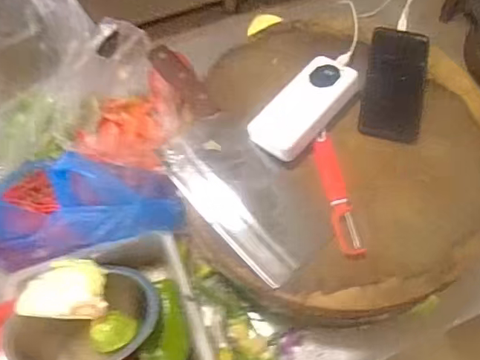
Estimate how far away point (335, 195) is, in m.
0.612
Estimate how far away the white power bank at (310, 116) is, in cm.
64.5
